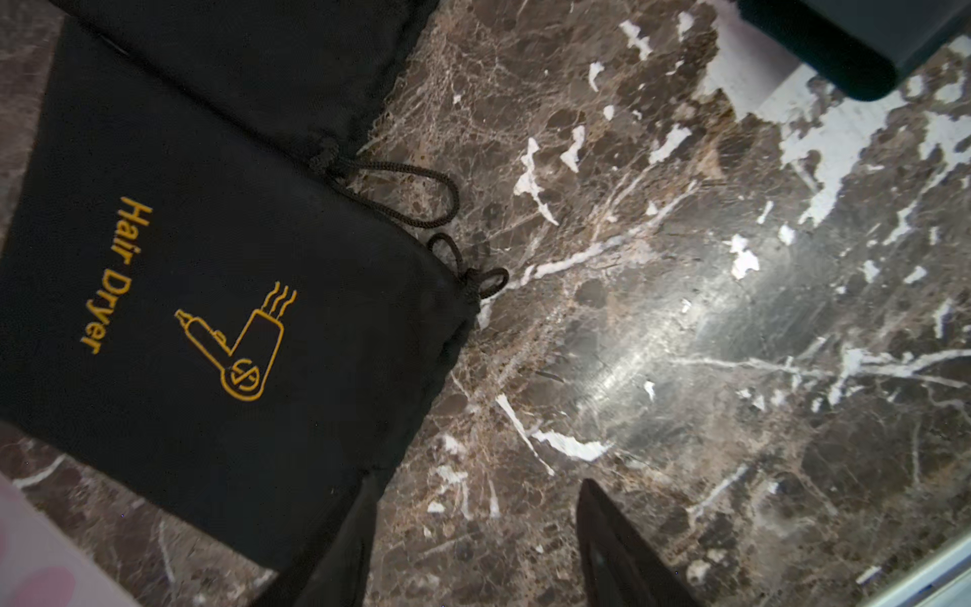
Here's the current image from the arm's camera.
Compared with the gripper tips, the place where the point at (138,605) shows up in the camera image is lower.
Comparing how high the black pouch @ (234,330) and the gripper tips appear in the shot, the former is higher.
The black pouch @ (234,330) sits 0.169 m from the gripper's fingertips.
